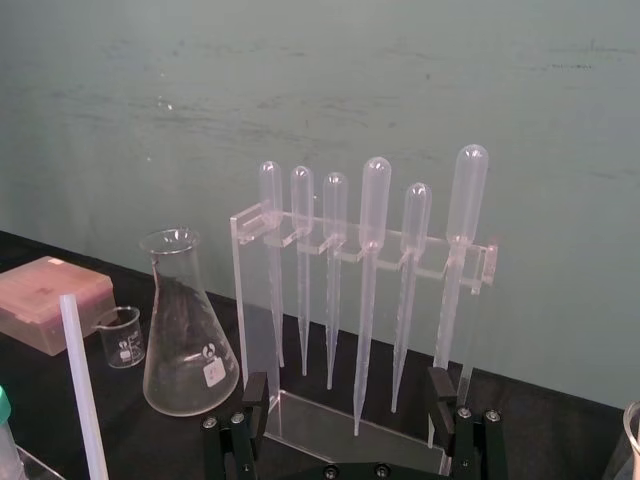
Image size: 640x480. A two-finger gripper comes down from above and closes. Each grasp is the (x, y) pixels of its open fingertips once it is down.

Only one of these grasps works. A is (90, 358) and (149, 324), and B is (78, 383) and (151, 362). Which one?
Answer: A

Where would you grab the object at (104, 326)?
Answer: [[89, 353], [155, 332]]

